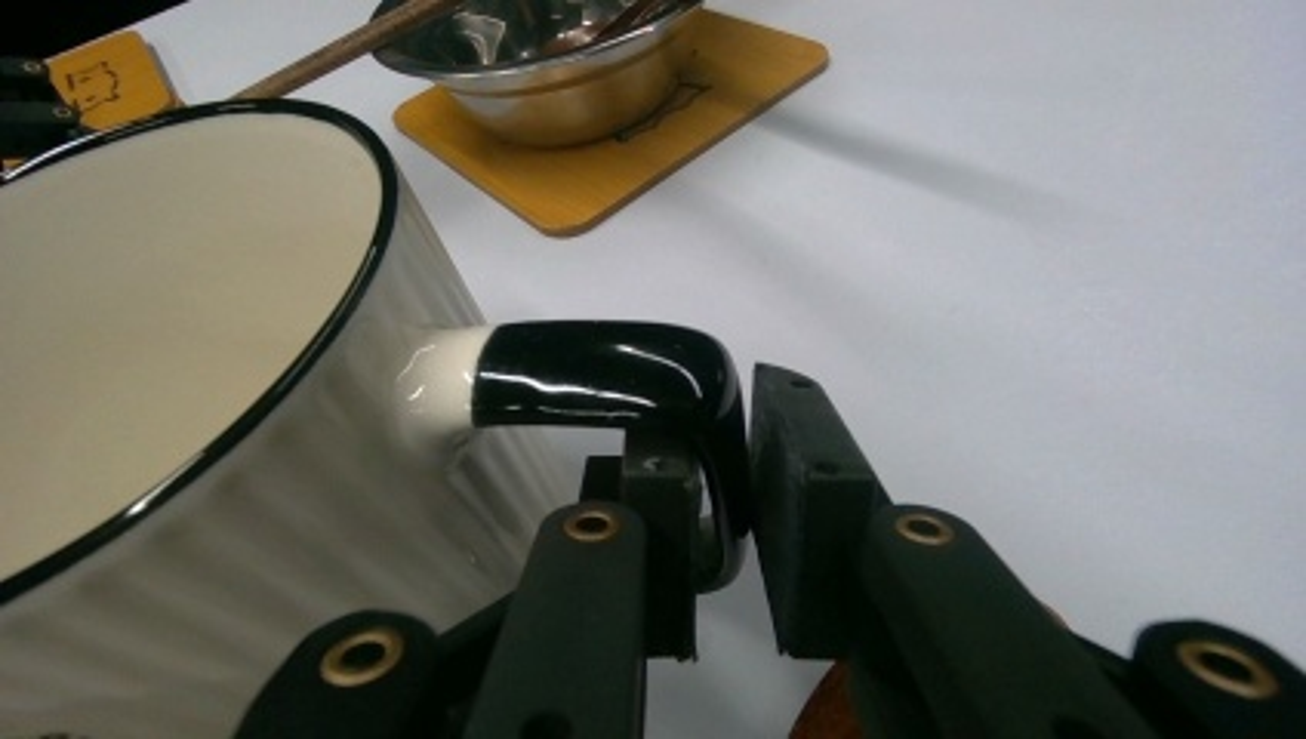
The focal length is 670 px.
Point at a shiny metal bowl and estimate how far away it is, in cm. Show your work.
Location: (549, 100)
Endpoints: (417, 73), (676, 73)
Span in pixels = 676 - 417 = 259 px
True span ≈ 8.8 cm
Distance from the camera = focal length * true span / span in pixels = 670 * 8.8 / 259 = 22.8 cm
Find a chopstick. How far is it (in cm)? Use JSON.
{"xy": [361, 38], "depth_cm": 22.1}
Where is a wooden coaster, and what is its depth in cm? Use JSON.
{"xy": [568, 186], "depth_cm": 23.7}
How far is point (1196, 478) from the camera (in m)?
0.138
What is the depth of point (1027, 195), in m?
0.198
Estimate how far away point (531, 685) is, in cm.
5.0
